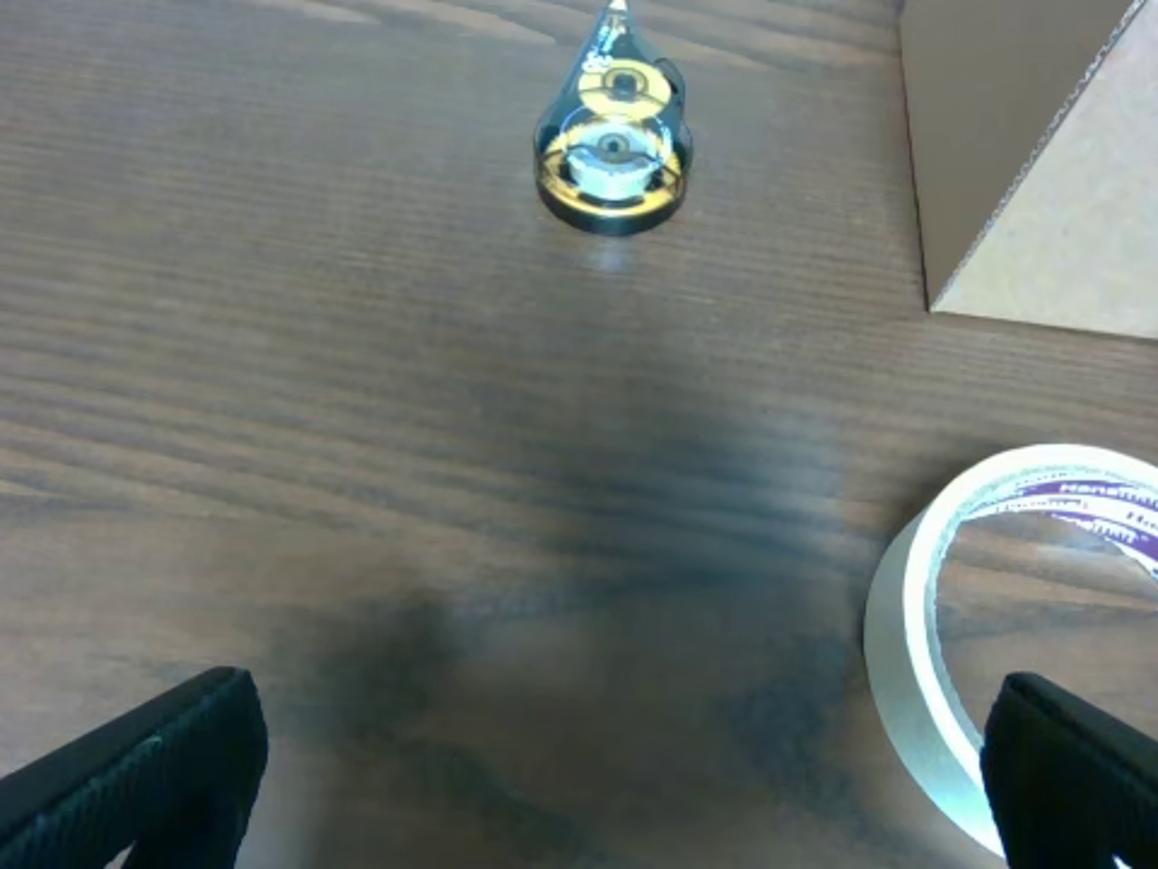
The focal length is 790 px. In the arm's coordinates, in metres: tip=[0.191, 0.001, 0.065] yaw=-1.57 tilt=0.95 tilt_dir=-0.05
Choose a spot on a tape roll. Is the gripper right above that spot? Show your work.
Tape roll: pixel (1077, 483)
Where the gripper would land: (588, 772)
Gap right in the picture ≈ 0.113 m
Gap up in the picture ≈ 0.062 m
Picture right, in the arm's axes = (cos(yaw), sin(yaw)) = (cos(-1.57), sin(-1.57)) = (0.001, -1.000)
Picture up, in the arm's axes = (-sin(yaw), cos(yaw)) = (1.000, 0.001)
Move = gap right × picture right + gap up × picture up = 0.113 × (0.001, -1.000) + 0.062 × (1.000, 0.001) = (0.062, -0.113) m
New position = tip + move = (0.191, 0.001) + (0.062, -0.113) = (0.253, -0.112) m
Distance to move = √(0.062² + (-0.113)²) = 0.129 m
Lined up (within 0.02 m)? 0.129 ≥ 0.02, so no
